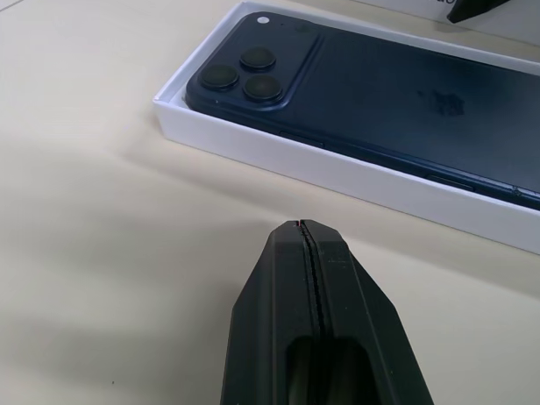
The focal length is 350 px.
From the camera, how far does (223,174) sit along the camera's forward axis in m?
0.127

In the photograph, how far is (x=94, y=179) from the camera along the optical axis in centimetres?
12.4

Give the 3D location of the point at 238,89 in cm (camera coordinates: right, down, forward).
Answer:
(-1.2, -4.1, 12.5)

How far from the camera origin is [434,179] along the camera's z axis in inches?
4.31

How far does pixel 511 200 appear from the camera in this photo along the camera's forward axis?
10.6cm

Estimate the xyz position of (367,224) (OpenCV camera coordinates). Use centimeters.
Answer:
(3.3, 0.8, 11.6)

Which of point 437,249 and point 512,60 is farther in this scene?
point 512,60

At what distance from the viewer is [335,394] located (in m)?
0.060

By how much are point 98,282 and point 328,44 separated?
0.127 metres

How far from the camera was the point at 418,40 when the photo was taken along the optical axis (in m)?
0.156

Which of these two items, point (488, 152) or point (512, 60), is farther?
point (512, 60)

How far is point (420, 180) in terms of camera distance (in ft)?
0.345

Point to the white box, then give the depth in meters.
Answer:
(356, 177), 0.115 meters

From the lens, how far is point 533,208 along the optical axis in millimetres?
104

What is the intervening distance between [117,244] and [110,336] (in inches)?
1.11

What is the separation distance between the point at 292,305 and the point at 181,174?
82 millimetres

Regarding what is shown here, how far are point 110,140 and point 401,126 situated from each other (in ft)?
0.357

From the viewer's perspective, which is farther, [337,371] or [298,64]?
[298,64]
